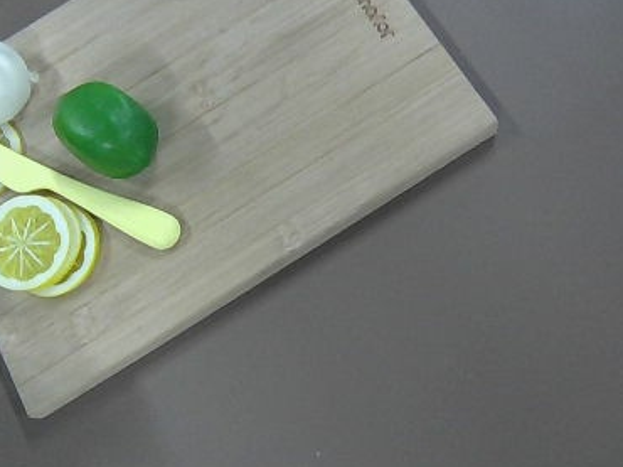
Question: What's the distance to the spot at pixel [618, 447] from the camera position? No need to be exact. Tell me briefly.
Answer: The spot at pixel [618, 447] sits about 42 cm away.

Question: What's the distance to the spot at pixel [568, 241] from the camera position? No need to be exact. Tell me briefly.
Answer: The spot at pixel [568, 241] sits about 45 cm away.

Question: What's the distance to the spot at pixel [199, 241] from the camera position? No need to be exact. Tell me briefly.
Answer: The spot at pixel [199, 241] sits about 47 cm away.

Question: What's the distance to the spot at pixel [408, 263] from the camera position? No need to be exact. Tell me briefly.
Answer: The spot at pixel [408, 263] sits about 46 cm away.

